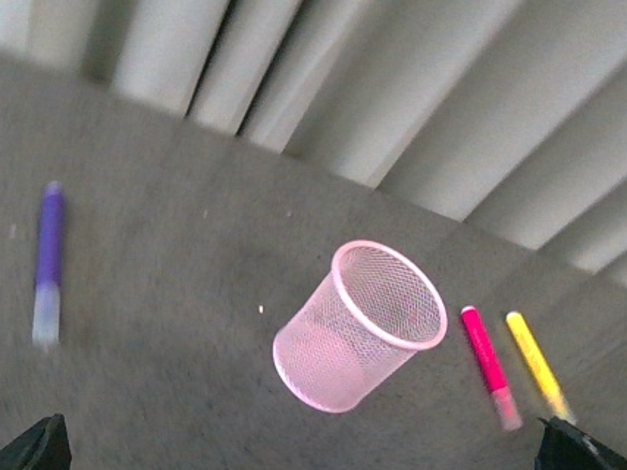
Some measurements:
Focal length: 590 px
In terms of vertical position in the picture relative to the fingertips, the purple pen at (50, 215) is further up.
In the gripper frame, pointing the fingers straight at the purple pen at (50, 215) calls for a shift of 15 cm left and 7 cm down.
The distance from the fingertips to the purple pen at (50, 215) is 35 cm.
